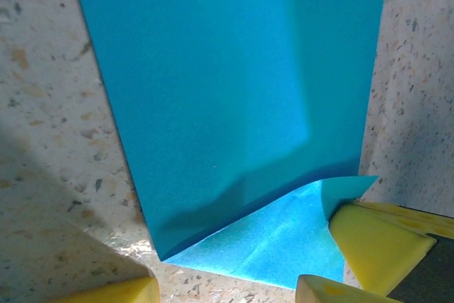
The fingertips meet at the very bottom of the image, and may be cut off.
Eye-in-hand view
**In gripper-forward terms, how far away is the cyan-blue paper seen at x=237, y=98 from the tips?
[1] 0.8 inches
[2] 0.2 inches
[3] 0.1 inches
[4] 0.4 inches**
[1]

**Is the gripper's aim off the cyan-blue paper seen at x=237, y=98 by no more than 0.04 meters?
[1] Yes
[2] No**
[2]

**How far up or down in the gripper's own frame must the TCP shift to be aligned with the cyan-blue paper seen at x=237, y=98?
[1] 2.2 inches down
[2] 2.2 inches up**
[2]

